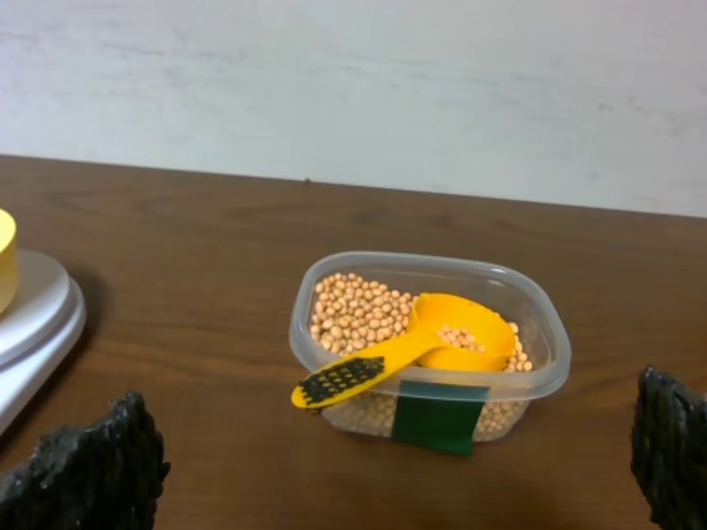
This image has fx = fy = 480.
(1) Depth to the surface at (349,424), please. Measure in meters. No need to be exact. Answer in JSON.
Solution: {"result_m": 0.28}
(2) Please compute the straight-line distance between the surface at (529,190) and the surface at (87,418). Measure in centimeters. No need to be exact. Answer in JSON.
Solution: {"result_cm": 53}
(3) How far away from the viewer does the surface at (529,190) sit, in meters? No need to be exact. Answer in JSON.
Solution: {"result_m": 0.61}
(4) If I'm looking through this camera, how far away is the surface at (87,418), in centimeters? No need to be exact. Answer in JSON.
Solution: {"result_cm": 29}
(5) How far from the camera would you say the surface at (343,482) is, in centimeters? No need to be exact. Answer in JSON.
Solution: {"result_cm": 27}
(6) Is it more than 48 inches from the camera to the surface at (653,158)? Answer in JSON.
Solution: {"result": false}
